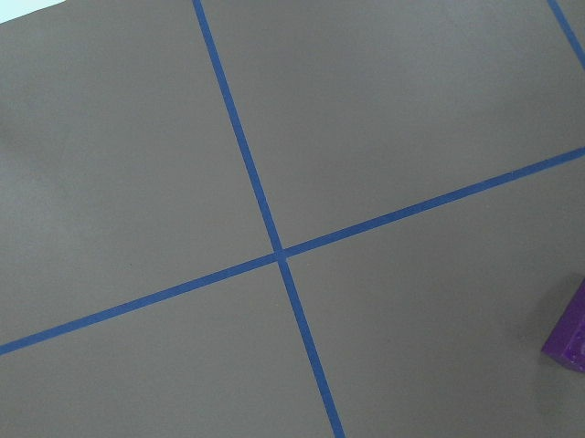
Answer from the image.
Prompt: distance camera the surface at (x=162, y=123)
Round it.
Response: 50 cm

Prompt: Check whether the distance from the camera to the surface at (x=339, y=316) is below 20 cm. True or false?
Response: False

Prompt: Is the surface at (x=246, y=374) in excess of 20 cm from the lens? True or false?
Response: True

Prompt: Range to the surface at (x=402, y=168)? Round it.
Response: 47 cm

